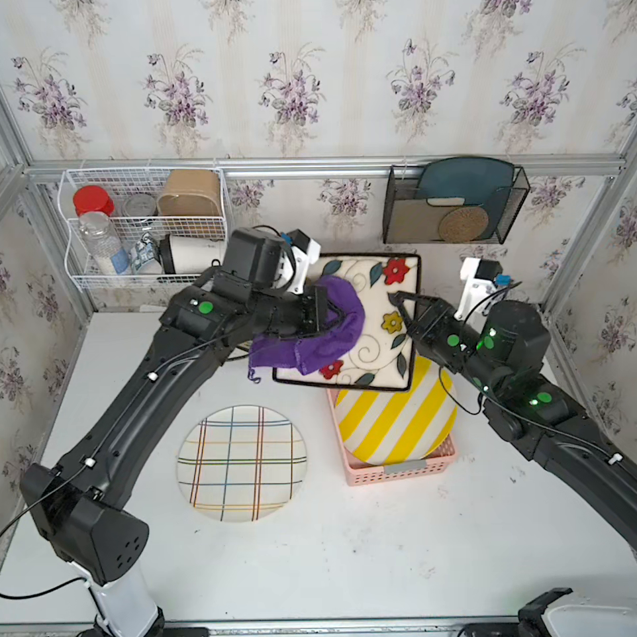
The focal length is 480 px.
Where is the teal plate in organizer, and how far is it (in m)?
(486, 183), 0.973 m
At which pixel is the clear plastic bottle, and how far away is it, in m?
(94, 226), 0.868 m
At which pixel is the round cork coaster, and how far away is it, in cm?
(460, 224), 98.7 cm
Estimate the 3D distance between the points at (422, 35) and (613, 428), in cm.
87.5
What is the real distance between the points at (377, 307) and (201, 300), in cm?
30.1
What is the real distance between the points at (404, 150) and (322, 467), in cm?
65.5
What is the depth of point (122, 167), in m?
0.94
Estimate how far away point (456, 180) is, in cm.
94.1
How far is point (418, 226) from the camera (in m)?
0.99
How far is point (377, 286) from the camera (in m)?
0.73
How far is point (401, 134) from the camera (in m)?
0.95
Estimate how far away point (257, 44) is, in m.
0.83
